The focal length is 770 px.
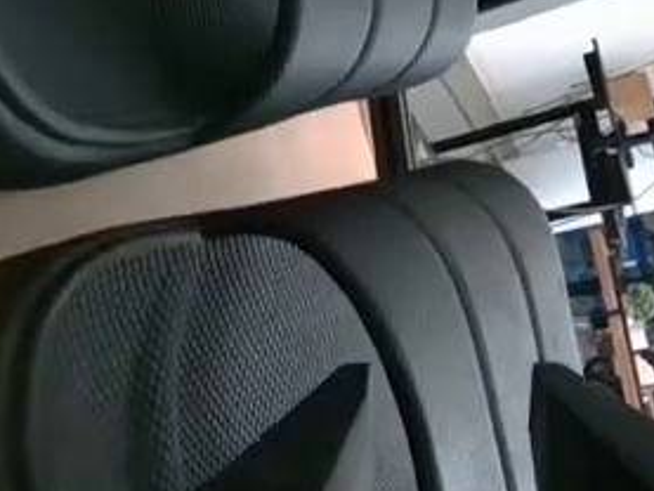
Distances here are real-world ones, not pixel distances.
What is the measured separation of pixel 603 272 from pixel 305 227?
3044 millimetres

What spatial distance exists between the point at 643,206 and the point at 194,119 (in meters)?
3.386

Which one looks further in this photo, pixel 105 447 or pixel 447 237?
pixel 447 237

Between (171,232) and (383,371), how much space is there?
42 mm

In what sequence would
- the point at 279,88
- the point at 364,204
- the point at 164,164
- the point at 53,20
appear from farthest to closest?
1. the point at 164,164
2. the point at 364,204
3. the point at 279,88
4. the point at 53,20

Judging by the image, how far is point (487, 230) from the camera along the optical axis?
159 mm

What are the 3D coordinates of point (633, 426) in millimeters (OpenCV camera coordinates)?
(33, 19, 79)

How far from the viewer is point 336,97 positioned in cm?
13.8

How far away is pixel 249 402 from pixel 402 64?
2.78 inches

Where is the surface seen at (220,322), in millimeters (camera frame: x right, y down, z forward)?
(-15, 11, 110)

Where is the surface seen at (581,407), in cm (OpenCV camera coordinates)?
(2.9, 1.8, 8.5)

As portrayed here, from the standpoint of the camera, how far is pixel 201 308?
0.108m

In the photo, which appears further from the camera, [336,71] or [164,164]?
[164,164]

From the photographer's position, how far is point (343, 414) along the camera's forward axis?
84 mm

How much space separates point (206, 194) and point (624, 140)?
309.2 centimetres

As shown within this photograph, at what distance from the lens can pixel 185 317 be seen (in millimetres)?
106

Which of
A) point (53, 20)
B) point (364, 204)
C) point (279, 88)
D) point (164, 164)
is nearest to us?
point (53, 20)

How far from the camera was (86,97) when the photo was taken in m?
0.094

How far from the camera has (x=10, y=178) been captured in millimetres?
96

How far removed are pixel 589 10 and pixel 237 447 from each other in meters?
5.794

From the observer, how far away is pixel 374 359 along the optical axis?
0.412 feet

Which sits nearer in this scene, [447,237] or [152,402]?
[152,402]

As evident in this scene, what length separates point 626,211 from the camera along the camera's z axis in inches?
123.72
